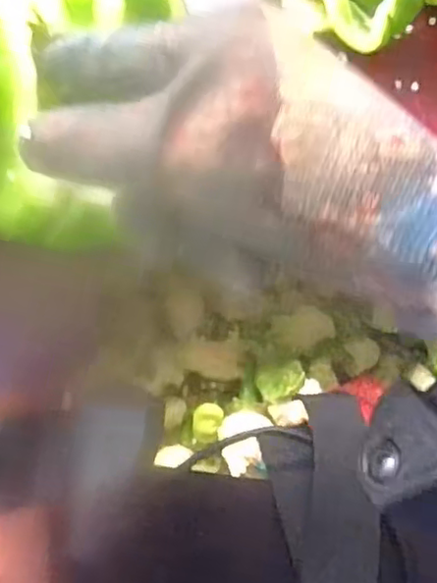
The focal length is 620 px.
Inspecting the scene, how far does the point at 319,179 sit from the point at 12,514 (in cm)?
19.2

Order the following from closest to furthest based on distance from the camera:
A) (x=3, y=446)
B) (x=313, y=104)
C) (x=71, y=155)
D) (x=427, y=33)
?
1. (x=313, y=104)
2. (x=71, y=155)
3. (x=3, y=446)
4. (x=427, y=33)

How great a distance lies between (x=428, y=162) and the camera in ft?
0.49

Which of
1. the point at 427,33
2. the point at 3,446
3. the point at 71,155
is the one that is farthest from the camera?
the point at 427,33

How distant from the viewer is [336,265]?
15.5 centimetres

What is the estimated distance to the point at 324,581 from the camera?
29.5 centimetres

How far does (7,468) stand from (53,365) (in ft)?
0.15

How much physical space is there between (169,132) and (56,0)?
0.08 m

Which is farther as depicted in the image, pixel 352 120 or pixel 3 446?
pixel 3 446

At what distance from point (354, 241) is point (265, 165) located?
0.095 ft

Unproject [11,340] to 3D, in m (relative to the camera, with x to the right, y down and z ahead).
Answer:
(-0.080, 0.018, 0.241)

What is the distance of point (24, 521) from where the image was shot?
0.26 metres

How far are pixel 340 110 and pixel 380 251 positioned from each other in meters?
0.04

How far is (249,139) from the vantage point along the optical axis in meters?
0.15

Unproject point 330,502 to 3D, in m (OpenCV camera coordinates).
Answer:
(0.052, 0.097, 0.305)

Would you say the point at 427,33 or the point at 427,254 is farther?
the point at 427,33

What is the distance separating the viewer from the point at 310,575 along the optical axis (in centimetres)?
29.8

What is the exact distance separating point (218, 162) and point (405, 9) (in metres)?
0.26

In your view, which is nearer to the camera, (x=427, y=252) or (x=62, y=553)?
(x=427, y=252)

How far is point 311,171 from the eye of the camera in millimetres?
149

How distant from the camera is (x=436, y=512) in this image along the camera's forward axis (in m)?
0.33

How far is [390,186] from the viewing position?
149mm

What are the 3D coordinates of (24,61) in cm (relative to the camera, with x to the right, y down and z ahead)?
(-6.4, -7.5, 19.2)
